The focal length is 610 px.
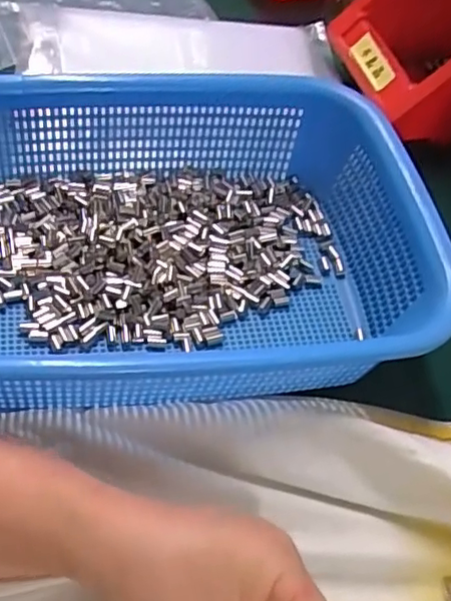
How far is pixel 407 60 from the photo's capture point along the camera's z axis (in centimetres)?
56.9

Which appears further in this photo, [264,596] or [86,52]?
[86,52]

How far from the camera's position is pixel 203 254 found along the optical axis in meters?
0.39

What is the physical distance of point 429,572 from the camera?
0.30m

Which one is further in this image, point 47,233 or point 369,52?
point 369,52

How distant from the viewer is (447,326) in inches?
11.98

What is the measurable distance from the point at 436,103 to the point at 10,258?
31.6 centimetres

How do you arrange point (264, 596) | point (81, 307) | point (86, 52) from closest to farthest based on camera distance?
1. point (264, 596)
2. point (81, 307)
3. point (86, 52)

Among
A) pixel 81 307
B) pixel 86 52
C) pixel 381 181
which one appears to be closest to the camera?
pixel 81 307

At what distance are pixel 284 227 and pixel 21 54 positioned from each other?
25.6cm

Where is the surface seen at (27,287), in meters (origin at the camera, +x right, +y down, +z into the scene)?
(-0.118, -0.007, 0.350)

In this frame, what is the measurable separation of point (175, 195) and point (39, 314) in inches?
5.00

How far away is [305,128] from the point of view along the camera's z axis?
1.391 ft

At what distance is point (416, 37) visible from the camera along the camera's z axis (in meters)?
0.55

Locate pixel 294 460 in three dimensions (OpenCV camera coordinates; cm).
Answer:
(3.3, 8.0, 30.0)

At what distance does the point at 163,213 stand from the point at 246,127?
7.7 cm

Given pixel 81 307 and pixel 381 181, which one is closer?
pixel 81 307

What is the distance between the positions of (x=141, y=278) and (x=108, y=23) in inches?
9.08

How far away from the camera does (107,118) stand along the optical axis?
1.270ft

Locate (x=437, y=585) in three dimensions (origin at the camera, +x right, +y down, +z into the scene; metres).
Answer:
(0.103, 0.142, 0.300)

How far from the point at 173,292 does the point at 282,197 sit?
120 millimetres

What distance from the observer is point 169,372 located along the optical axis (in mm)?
263

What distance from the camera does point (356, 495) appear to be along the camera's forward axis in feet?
1.00
